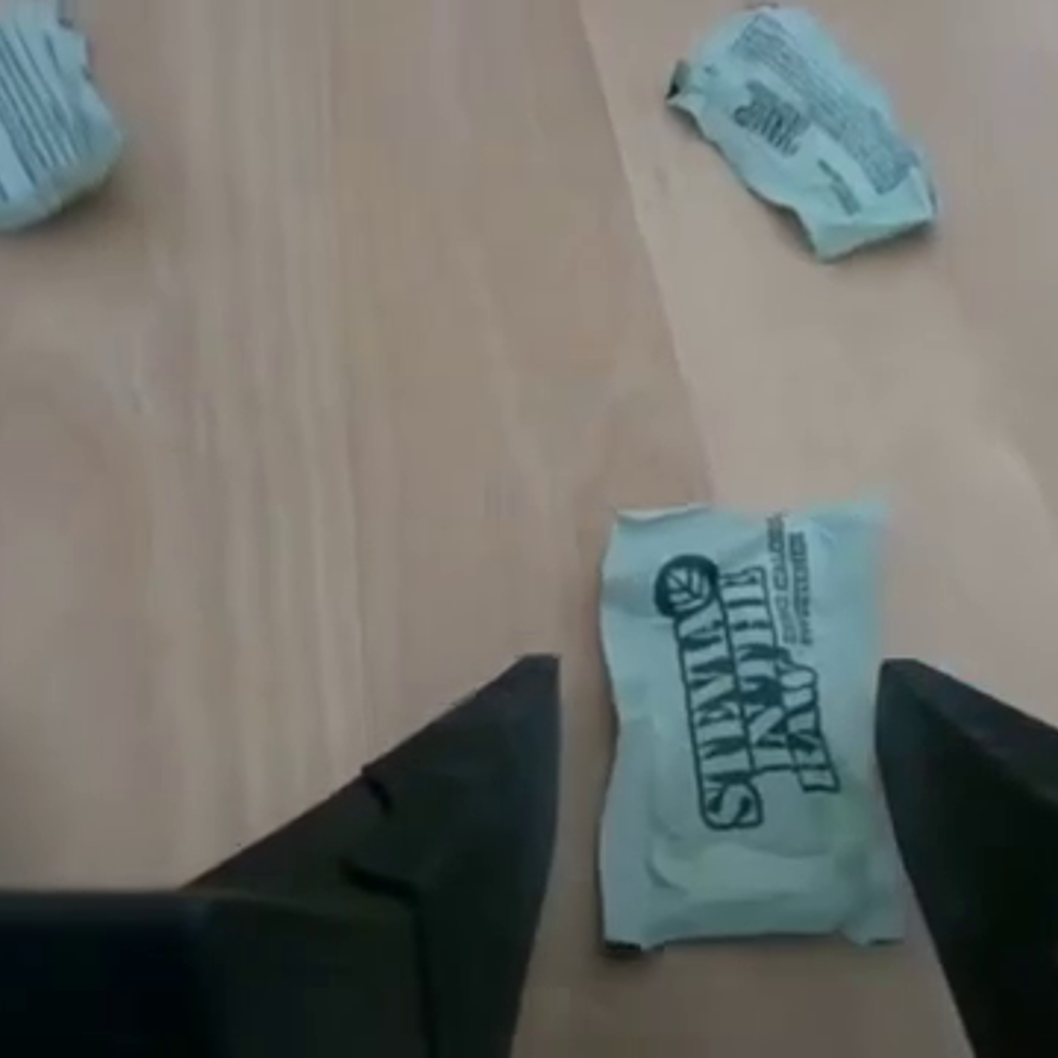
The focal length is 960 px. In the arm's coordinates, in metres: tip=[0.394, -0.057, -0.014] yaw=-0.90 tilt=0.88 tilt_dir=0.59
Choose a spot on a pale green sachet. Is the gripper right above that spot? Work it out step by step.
Pale green sachet: at (745, 841)
Spot straight below the gripper: (711, 702)
Error right in the image: about 0.004 m
Error up in the image: about -0.016 m
Image right, in the arm's axes = (cos(yaw), sin(yaw)) = (cos(-0.90), sin(-0.90)) = (0.622, -0.783)
Image up, in the arm's axes = (-sin(yaw), cos(yaw)) = (0.783, 0.622)
Move = error right * image right + error up * image up = 0.004 * (0.622, -0.783) + (-0.016) * (0.783, 0.622) = (-0.010, -0.013) m
Target = tip + move = (0.394, -0.057) + (-0.010, -0.013) = (0.384, -0.070) m
Length of the move = sqrt((-0.010)^2 + (-0.013)^2) = 0.016 m
Lined up (within 0.02 m)? 0.016 < 0.02, so yes
